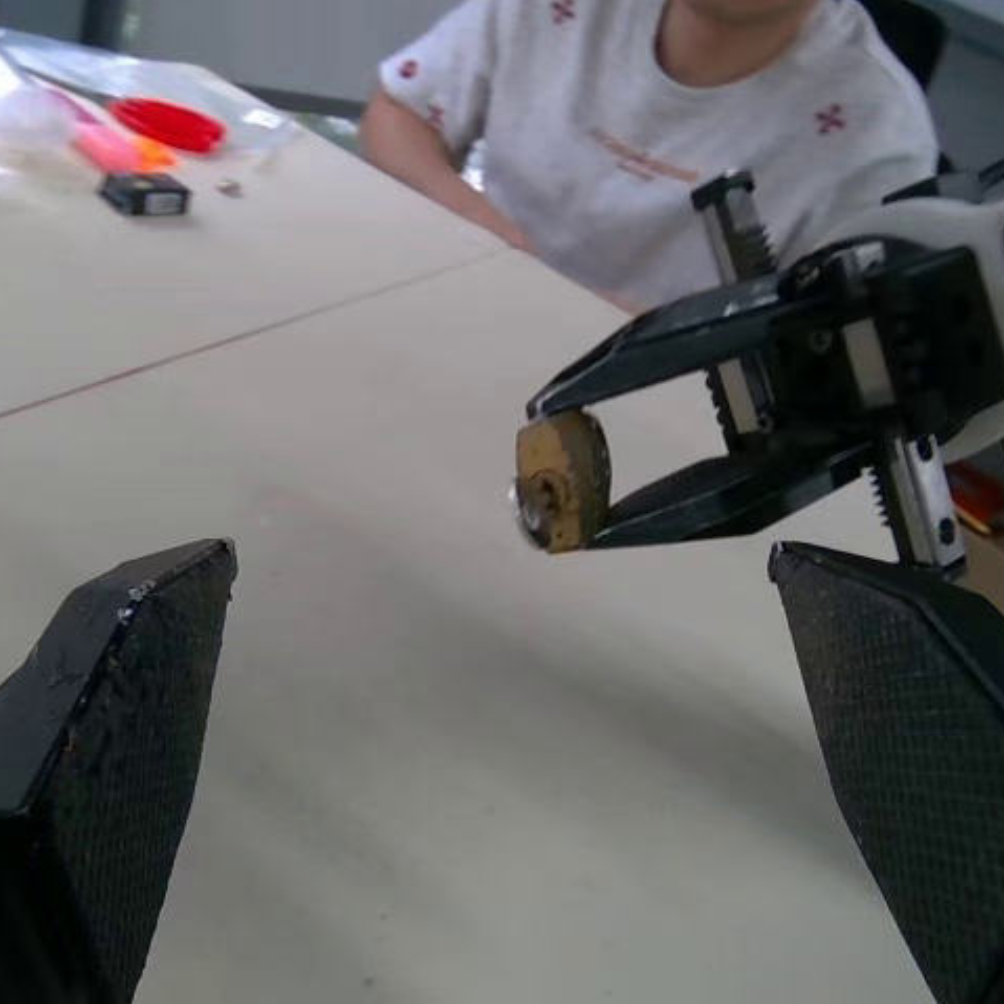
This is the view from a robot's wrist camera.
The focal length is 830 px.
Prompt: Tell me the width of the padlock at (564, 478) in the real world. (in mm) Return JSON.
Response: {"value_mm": 19}

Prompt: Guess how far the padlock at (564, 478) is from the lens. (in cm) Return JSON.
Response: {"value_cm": 16.6}

